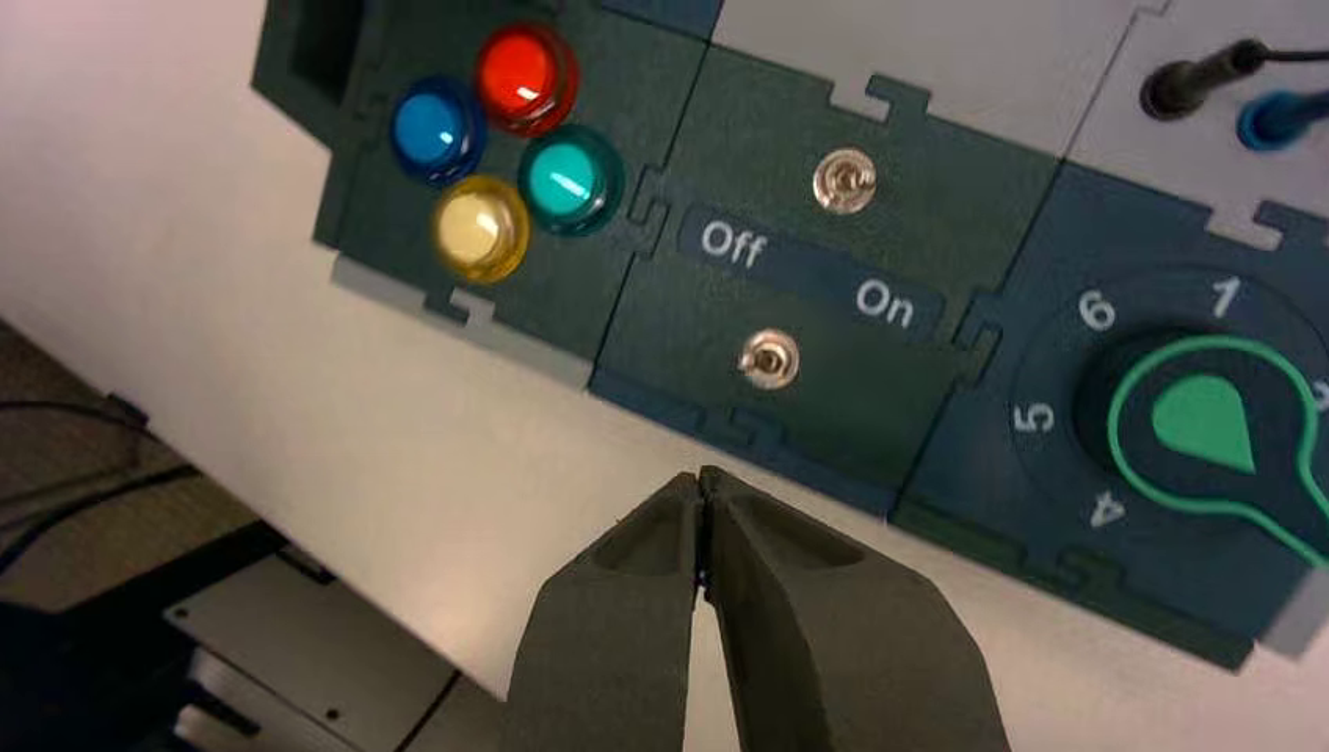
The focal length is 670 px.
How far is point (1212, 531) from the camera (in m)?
0.174
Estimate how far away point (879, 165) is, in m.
0.182
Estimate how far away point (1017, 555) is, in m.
0.188
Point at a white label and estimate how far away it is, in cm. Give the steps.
Pixel: (735, 246)
Endpoints: (702, 233), (758, 253)
Size in pixels = sqrt((758 - 702)^2 + (253 - 233)^2) = 59 px
True size ≈ 1.7 cm
Depth = focal length * true size / size in pixels = 670 * 1.7 / 59 = 19.3 cm
